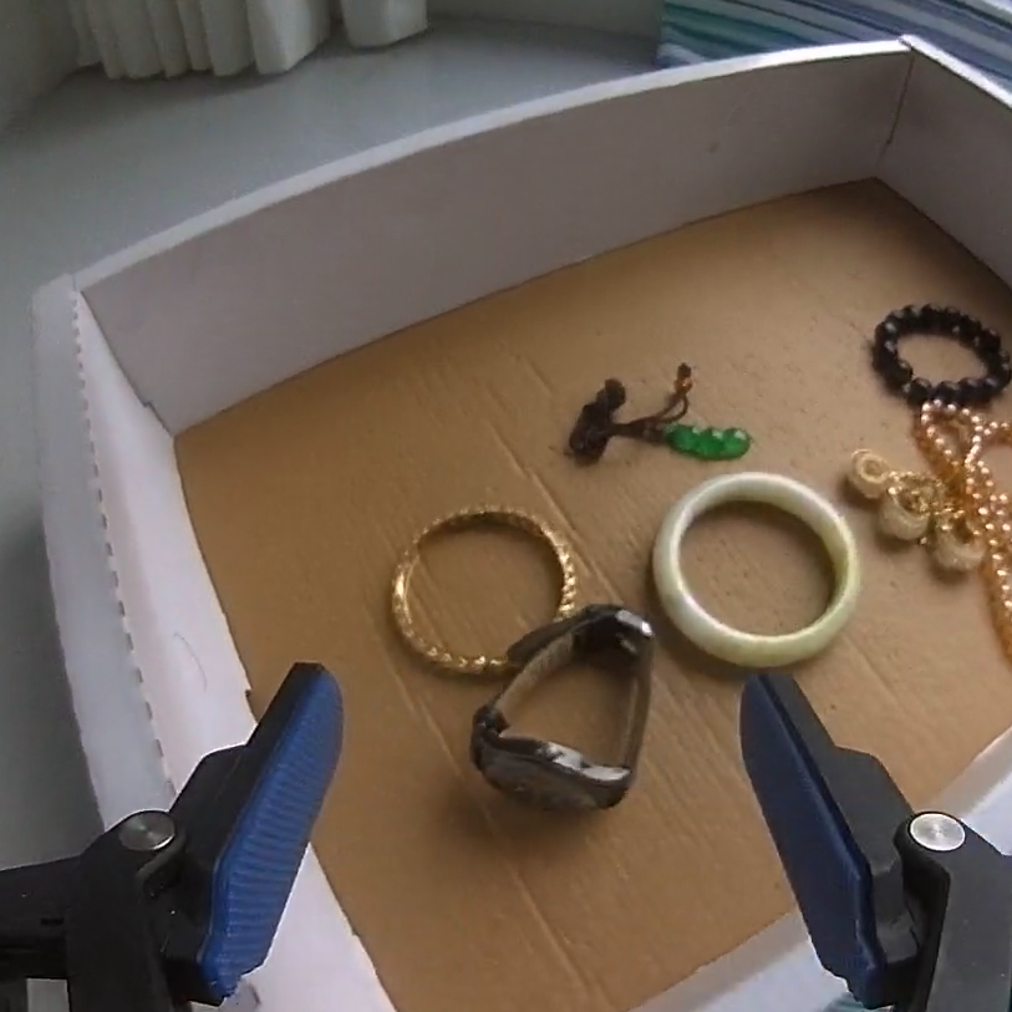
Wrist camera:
Prompt: Give me the width of the black-strap watch at pixel (539, 773), please. Roughly is fine.
Response: About 5 centimetres

Prompt: What's nearer the camera in this picture, the black-strap watch at pixel (539, 773) or the white box at pixel (263, 289)?
Response: The black-strap watch

Prompt: what depth is the green pendant at pixel (698, 441) at
Roughly is fine.
Response: About 30 centimetres

